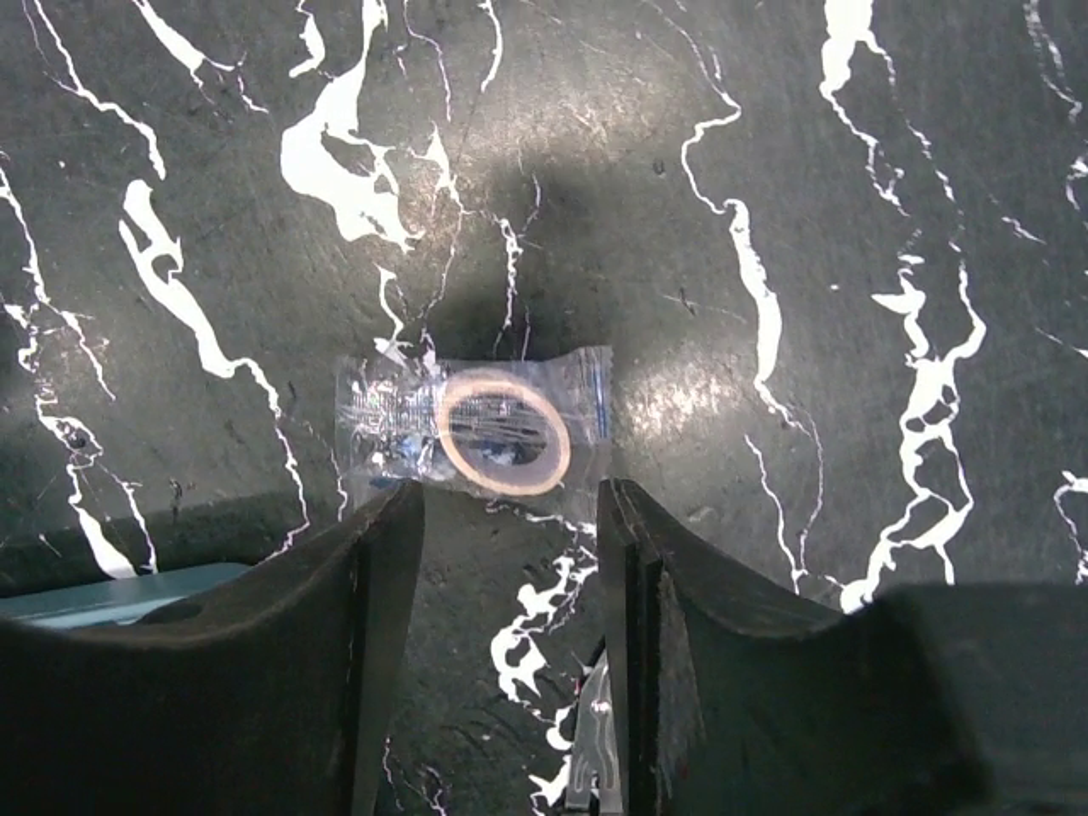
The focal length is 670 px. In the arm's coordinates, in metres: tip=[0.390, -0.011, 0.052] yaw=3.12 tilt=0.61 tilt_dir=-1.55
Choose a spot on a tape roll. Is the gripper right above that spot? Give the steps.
Tape roll: at (534, 476)
Where the gripper would land: (515, 441)
Error right in the picture ≈ 0.005 m
Error up in the picture ≈ -0.010 m
Picture right, in the arm's axes = (cos(yaw), sin(yaw)) = (cos(3.12), sin(3.12)) = (-1.000, 0.022)
Picture up, in the arm's axes = (-sin(yaw), cos(yaw)) = (-0.022, -1.000)
Move = error right × picture right + error up × picture up = 0.005 × (-1.000, 0.022) + (-0.010) × (-0.022, -1.000) = (-0.005, 0.010) m
Target = tip + move = (0.390, -0.011) + (-0.005, 0.010) = (0.385, -0.001) m
Length of the move = √((-0.005)² + 0.010²) = 0.011 m
Lined up (within 0.02 m)? 0.011 < 0.02, so yes
